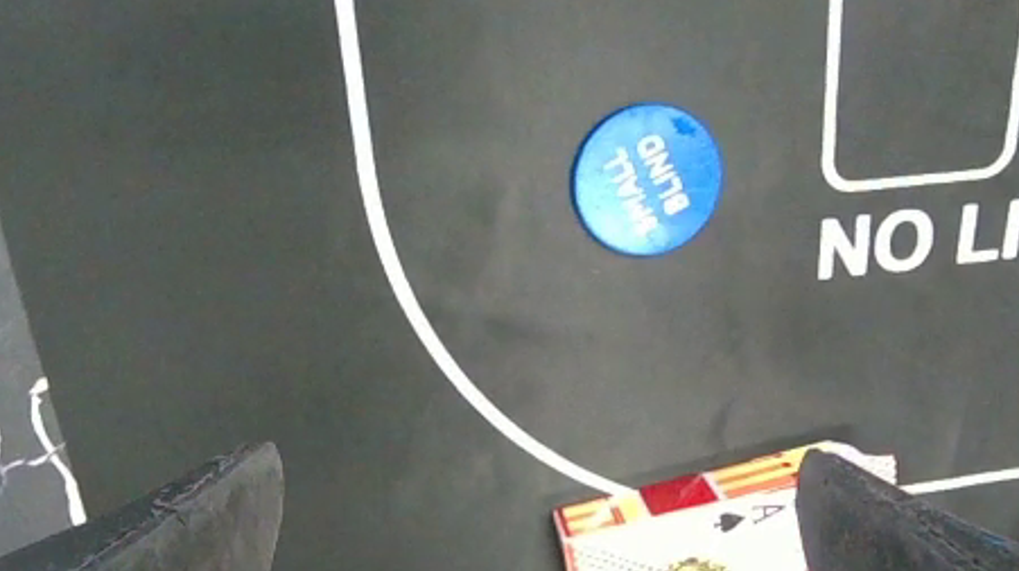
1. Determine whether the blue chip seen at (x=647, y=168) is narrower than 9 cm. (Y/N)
Y
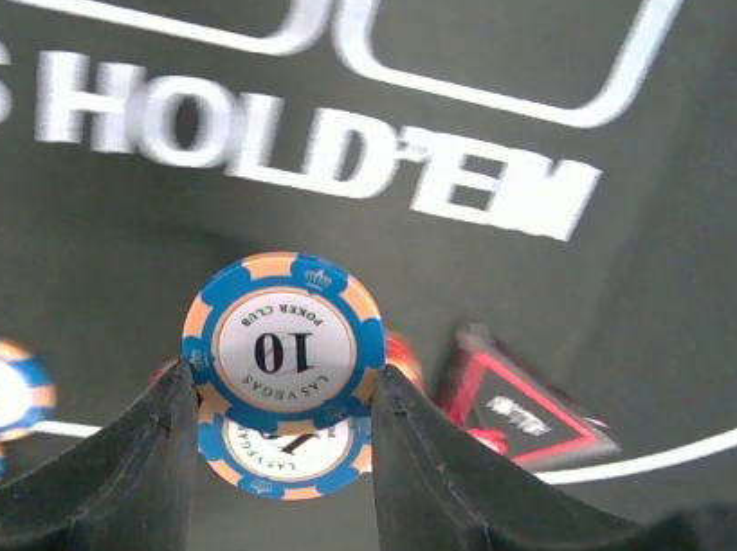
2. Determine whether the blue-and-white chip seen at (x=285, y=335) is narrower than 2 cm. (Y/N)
N
